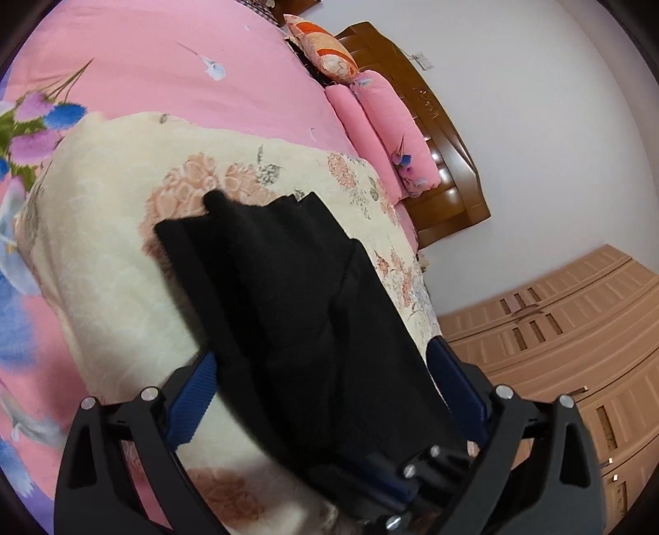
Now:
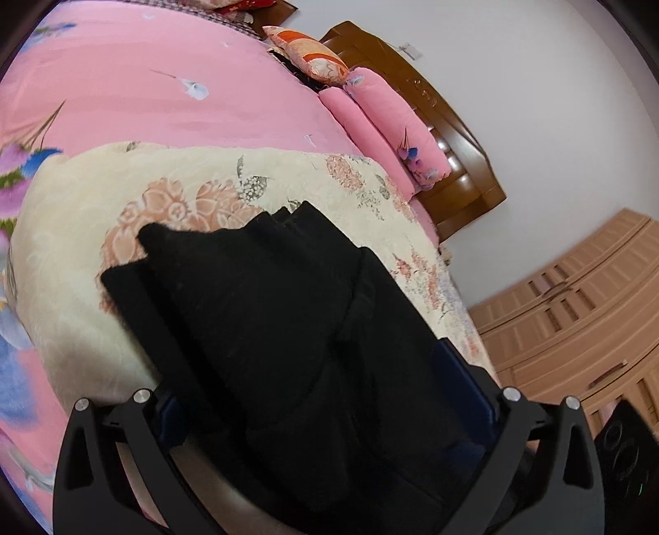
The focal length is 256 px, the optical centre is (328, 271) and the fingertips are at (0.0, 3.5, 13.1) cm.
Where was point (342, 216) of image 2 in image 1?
[337, 210]
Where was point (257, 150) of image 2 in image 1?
[272, 141]
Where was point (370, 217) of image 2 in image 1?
[359, 214]
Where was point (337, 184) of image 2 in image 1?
[335, 180]
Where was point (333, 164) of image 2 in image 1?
[333, 162]
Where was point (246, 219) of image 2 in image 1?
[262, 200]
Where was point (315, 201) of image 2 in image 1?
[318, 194]
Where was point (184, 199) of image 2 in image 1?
[216, 174]
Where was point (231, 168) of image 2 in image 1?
[253, 154]
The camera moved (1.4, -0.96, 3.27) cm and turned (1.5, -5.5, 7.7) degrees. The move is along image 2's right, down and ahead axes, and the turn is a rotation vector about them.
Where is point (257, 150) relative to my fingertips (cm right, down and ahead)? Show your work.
In image 1: (272, 141)
Lens distortion: large, but it mostly cancels out here
With the camera's turn undone = (272, 141) rotated by (-1.5, 5.5, -7.7) degrees = (282, 158)
Disparity in x = 282 - 257 = 25 px
Pixels from centre = 282 - 328 = -46 px
Depth = (focal length * move right - pixels from centre * move ahead) / disparity = (256 * 1.4 - (-46) * 3.27) / 25 = (358.4 - (-150.42)) / 25 = 508.82 / 25 = 20.4 cm
Right of the camera ~ -6.3 cm
Down from the camera ~ -10.8 cm
Offset = (right, down, depth) - fingertips = (-6.3, -10.8, 20.4) - (0.0, 3.5, 13.1) = (-6.3, -14.3, 7.3) cm
Between the fingers? no
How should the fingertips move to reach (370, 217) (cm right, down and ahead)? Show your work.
In image 1: (359, 214)
Lens distortion: small
With the camera's turn undone = (359, 214) rotated by (-1.5, 5.5, -7.7) degrees = (376, 215)
Disparity in x = 376 - 370 = 6 px, too small to triangulate
Estimated depth ~ 34.7 cm
Right of the camera ~ 5.9 cm
Down from the camera ~ -7.5 cm
Offset = (right, down, depth) - fingertips = (5.9, -7.5, 34.7) - (0.0, 3.5, 13.1) = (5.9, -11.0, 21.6) cm
Between the fingers? no
